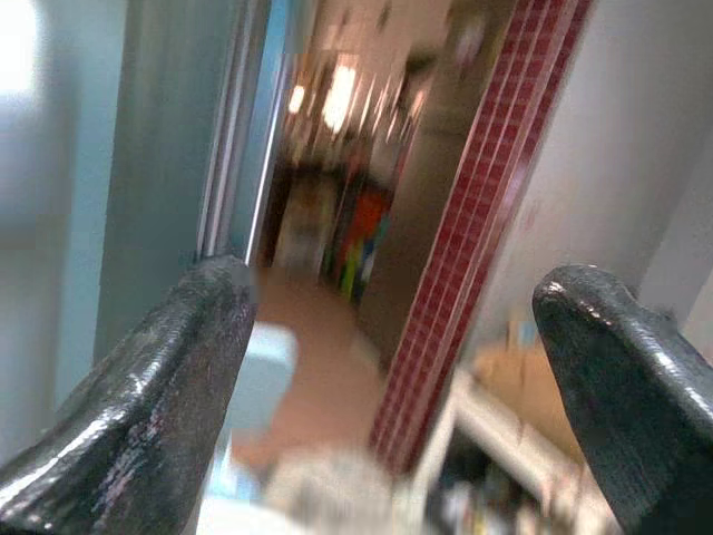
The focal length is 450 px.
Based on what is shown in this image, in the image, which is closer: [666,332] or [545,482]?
[666,332]

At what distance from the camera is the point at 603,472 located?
0.08 m

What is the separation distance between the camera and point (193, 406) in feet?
0.23

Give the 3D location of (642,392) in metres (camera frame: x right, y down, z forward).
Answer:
(0.042, 0.019, 0.066)

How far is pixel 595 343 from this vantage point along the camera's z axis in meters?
0.08

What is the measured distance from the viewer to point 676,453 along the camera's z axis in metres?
0.06

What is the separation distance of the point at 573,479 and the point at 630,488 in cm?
96.6

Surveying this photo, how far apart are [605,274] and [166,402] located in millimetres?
80

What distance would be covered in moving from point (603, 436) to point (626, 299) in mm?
24

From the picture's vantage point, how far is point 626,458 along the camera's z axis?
0.229ft

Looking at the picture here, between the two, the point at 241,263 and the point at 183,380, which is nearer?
the point at 183,380

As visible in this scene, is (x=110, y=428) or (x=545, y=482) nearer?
(x=110, y=428)

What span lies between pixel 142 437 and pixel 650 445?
0.232ft

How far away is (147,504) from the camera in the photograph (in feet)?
0.20

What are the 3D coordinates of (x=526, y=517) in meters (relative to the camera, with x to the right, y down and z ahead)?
(0.365, 0.555, 0.967)

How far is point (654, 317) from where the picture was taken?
0.07 meters

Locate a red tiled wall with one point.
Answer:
(489,212)

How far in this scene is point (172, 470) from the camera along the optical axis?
0.220 ft
